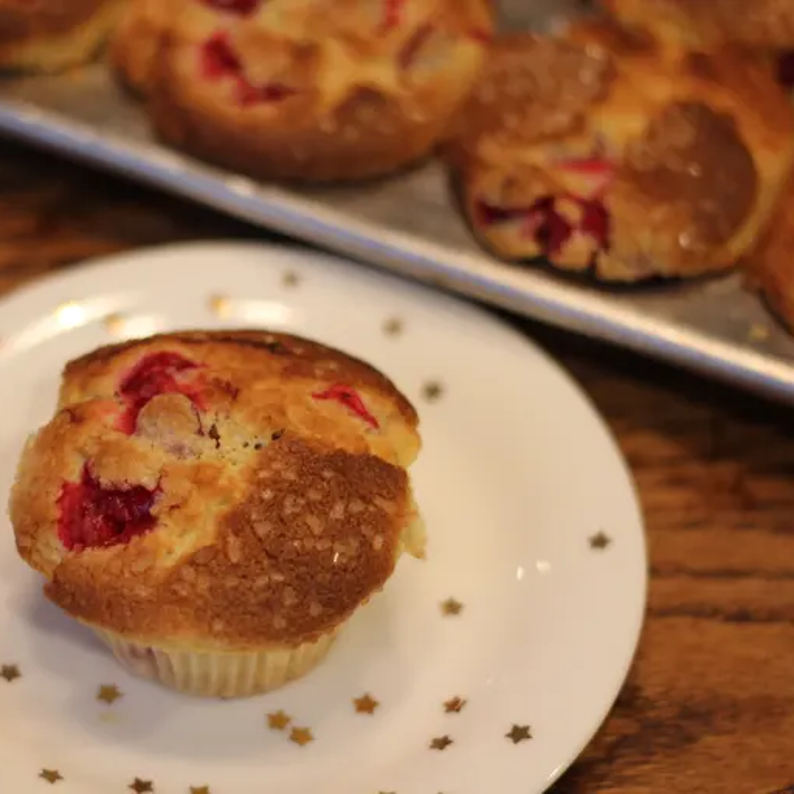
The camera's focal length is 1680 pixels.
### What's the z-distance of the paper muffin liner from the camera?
352 mm

